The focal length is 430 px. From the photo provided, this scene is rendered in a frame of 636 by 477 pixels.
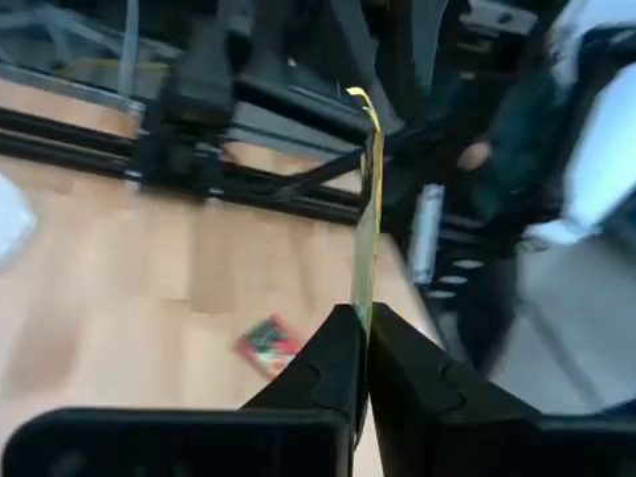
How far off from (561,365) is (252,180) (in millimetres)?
2080

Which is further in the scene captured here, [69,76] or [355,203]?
[69,76]

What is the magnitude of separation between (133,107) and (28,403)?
478 mm

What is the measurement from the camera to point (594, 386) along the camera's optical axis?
2.088 m

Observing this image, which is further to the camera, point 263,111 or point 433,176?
point 263,111

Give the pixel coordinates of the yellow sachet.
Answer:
(365, 286)

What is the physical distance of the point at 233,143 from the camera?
0.703m

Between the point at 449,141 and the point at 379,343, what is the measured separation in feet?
1.879

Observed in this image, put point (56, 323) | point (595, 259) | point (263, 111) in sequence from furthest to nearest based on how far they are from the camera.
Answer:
point (595, 259) > point (263, 111) > point (56, 323)

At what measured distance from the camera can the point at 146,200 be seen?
1.775ft

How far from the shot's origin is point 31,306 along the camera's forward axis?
38.0cm

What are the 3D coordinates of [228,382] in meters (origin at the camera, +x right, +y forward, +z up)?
(-0.086, 0.406, -0.137)

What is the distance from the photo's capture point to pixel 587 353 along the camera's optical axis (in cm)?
226.9

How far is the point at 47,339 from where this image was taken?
365 millimetres

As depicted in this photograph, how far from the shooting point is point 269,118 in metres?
0.844

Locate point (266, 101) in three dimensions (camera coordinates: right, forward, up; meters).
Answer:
(-0.097, 0.815, 0.260)

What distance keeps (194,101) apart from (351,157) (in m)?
0.230

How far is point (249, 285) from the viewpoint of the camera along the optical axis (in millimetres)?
509
